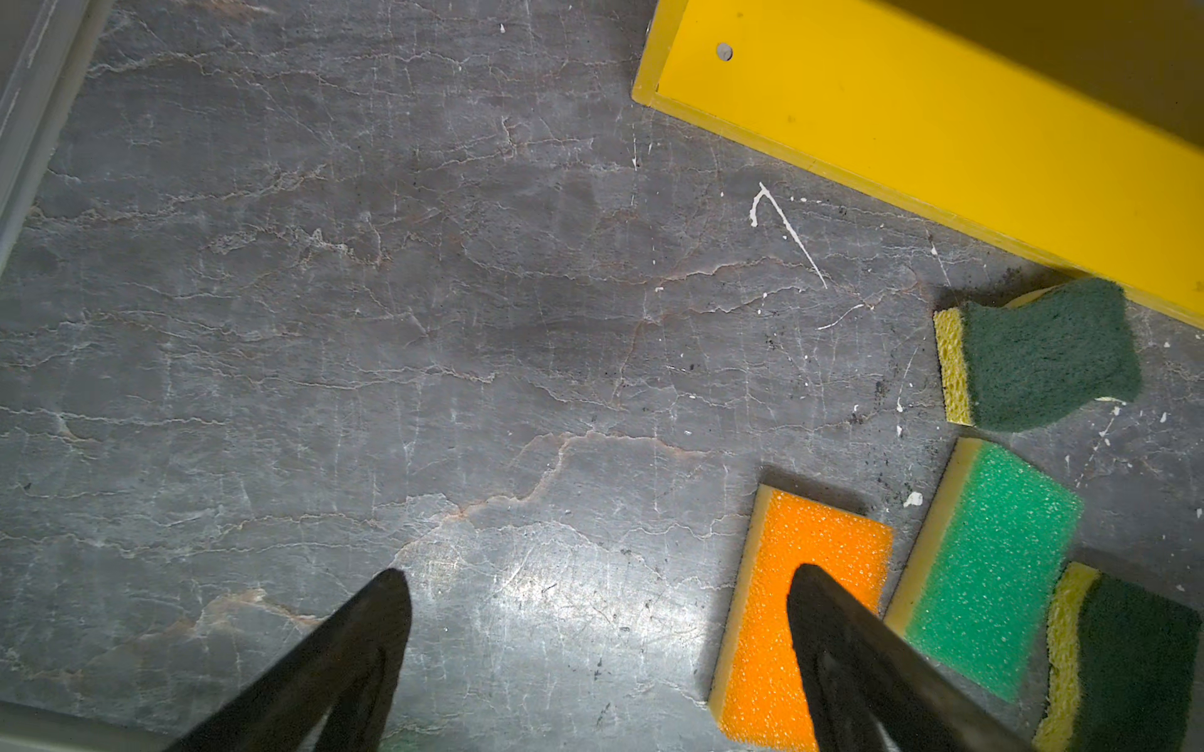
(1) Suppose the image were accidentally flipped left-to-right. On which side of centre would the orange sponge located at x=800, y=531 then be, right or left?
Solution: left
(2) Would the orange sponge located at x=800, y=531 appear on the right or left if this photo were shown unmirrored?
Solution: right
